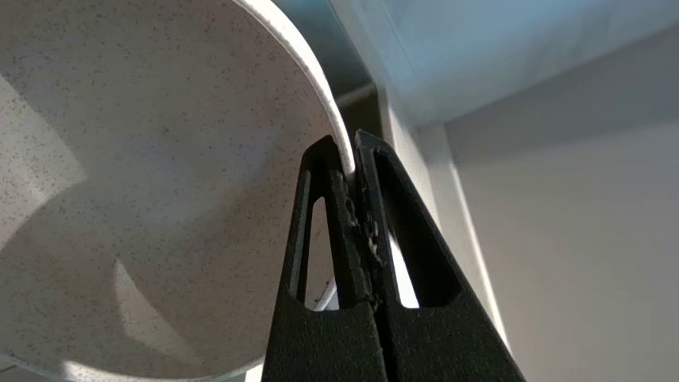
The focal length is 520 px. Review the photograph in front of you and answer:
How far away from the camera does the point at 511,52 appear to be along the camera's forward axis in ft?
2.76

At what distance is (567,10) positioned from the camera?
79.2 centimetres

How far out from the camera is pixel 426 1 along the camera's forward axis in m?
0.77

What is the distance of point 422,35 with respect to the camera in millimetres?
808

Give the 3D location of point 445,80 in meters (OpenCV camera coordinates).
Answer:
(0.178, -0.187, 0.873)

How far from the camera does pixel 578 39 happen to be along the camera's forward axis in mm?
832

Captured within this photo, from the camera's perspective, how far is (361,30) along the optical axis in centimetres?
79.4

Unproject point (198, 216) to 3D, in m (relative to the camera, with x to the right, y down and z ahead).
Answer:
(-0.052, 0.009, 0.185)

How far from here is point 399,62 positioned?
0.84m

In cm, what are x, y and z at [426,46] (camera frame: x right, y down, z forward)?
(13.8, -23.1, 82.2)

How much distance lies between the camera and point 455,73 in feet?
2.84

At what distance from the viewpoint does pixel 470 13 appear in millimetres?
787
